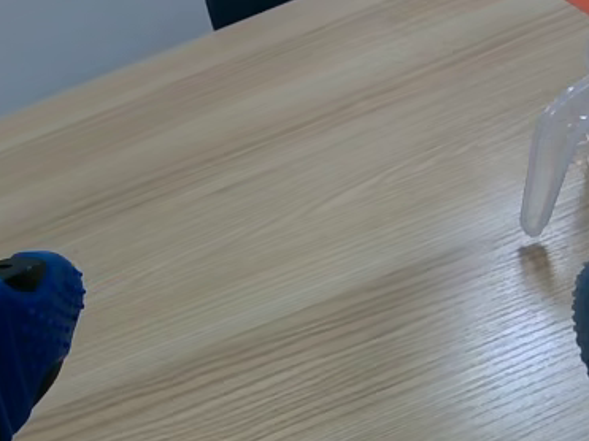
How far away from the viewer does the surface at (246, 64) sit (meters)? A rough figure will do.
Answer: 0.61 meters
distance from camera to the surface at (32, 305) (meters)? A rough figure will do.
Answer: 0.09 meters
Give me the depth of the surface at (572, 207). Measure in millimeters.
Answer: 395 millimeters
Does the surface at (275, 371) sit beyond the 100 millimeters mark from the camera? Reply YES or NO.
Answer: YES
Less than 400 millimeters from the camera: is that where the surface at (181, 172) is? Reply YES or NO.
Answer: NO
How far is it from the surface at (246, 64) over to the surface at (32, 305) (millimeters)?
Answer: 541 millimeters
